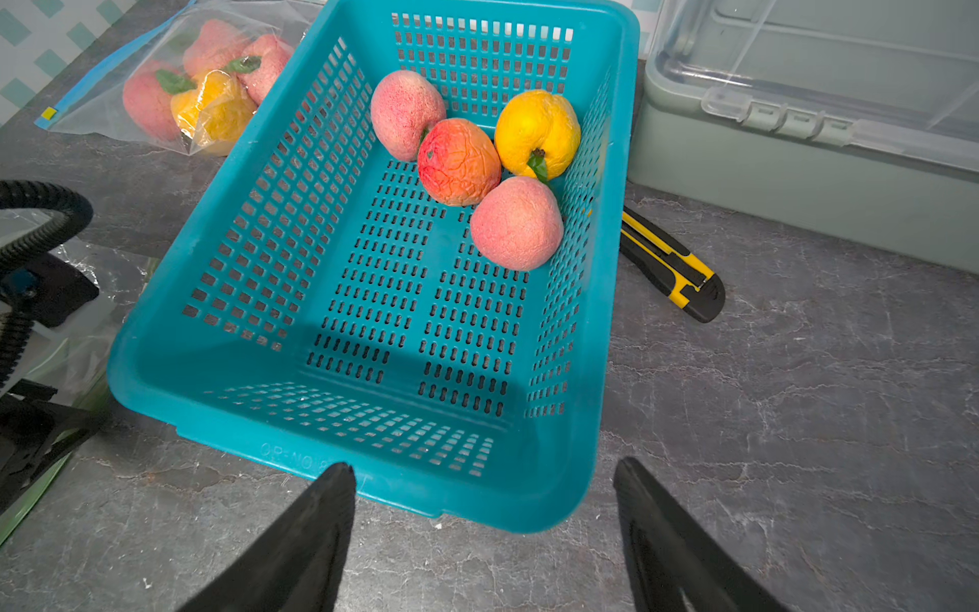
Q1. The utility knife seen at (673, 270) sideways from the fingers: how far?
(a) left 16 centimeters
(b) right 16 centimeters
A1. b

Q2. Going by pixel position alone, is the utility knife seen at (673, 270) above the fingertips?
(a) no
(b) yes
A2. b

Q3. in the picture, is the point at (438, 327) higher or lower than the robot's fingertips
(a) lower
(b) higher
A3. b

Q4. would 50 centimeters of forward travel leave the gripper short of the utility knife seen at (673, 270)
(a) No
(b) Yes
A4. a

